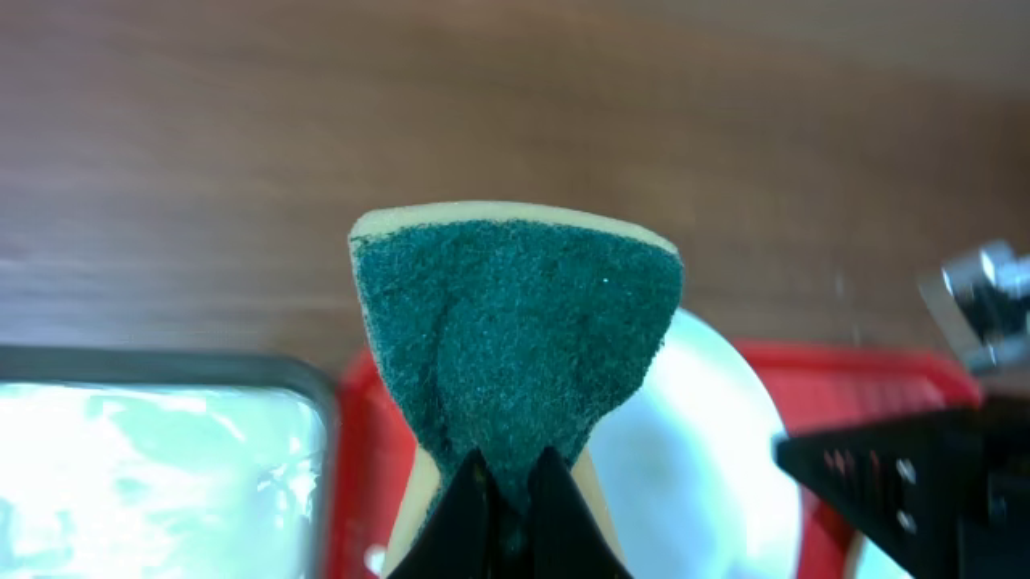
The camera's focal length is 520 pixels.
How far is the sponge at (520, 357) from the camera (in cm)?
9.1
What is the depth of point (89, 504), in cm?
21.0
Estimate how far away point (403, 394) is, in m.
0.086
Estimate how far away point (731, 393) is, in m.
0.291
